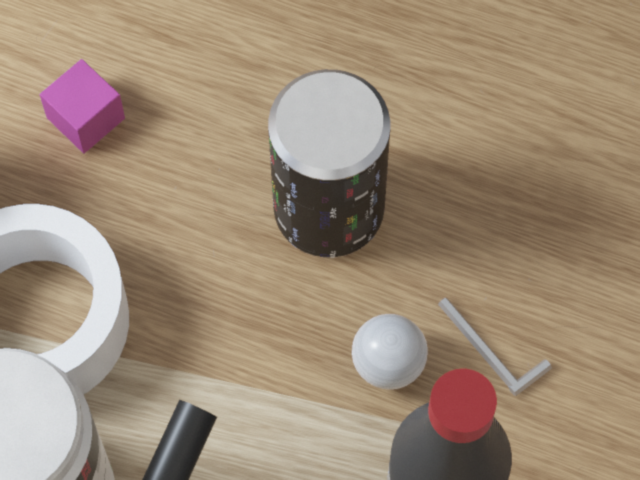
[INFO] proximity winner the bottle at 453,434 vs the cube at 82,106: bottle
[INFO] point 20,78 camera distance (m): 1.203
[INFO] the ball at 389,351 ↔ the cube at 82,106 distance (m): 0.237
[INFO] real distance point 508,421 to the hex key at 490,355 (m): 0.039
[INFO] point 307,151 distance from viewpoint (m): 1.050
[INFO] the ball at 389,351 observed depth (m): 1.092
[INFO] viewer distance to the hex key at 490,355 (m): 1.129
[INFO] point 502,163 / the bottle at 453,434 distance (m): 0.331
